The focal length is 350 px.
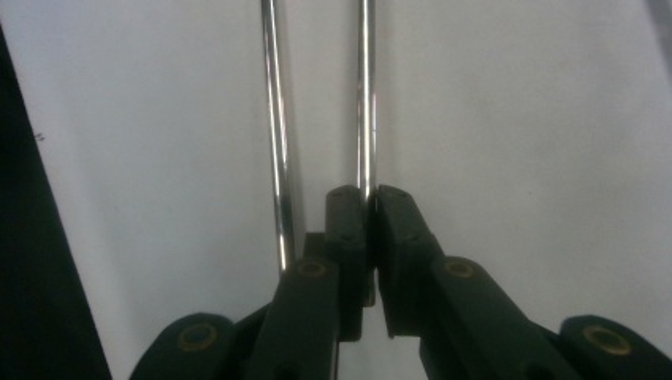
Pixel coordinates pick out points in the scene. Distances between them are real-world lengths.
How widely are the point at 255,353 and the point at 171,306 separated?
89 mm

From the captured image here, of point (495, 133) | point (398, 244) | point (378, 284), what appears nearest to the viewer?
point (398, 244)

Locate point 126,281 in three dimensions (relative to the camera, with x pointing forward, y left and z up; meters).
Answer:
(0.125, 0.076, -0.033)

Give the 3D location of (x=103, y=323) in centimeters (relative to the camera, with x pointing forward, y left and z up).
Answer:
(12.5, 8.5, -4.9)

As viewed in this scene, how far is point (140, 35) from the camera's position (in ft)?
0.405

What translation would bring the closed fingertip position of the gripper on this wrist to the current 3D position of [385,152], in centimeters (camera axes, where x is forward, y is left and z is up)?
(1.0, -0.9, 2.2)

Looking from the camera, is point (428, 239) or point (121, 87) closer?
point (428, 239)

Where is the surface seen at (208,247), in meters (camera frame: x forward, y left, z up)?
(0.124, 0.046, -0.020)

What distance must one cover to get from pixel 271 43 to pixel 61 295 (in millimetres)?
120

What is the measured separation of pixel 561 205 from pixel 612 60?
0.053 metres

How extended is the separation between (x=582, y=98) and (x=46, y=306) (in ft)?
0.679

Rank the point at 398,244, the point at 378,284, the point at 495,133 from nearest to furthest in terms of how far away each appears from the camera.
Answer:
the point at 398,244 < the point at 378,284 < the point at 495,133

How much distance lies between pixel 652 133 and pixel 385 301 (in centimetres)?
11.5

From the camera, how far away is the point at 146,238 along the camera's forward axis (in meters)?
0.124

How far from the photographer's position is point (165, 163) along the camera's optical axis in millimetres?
124

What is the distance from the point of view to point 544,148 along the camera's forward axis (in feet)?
0.395

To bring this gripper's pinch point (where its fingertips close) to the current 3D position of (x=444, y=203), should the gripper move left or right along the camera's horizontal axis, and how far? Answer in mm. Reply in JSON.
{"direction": "right", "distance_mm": 30}

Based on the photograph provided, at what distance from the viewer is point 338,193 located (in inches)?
3.84

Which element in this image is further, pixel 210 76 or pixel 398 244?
pixel 210 76

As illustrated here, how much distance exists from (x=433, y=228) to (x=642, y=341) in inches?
2.75

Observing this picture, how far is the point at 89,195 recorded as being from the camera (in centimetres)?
12.4

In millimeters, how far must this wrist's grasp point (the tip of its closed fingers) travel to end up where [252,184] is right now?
41

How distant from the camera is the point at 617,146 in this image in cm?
12.0

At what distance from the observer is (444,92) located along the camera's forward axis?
0.121 m

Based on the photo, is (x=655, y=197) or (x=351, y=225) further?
(x=655, y=197)

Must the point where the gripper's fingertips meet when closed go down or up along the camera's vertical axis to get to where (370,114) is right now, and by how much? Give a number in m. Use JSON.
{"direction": "up", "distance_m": 0.035}

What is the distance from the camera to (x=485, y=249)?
0.121 m
